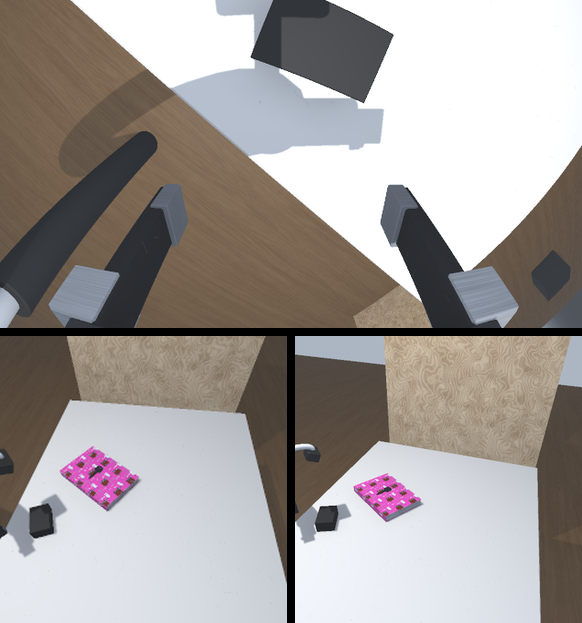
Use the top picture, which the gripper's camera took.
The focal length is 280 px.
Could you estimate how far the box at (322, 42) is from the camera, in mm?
151 millimeters

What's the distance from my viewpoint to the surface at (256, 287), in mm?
1164 millimeters

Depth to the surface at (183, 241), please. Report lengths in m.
1.032 meters

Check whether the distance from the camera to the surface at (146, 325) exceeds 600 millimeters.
Yes

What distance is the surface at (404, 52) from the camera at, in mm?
189 millimeters

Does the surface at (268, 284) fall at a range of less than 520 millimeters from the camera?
No

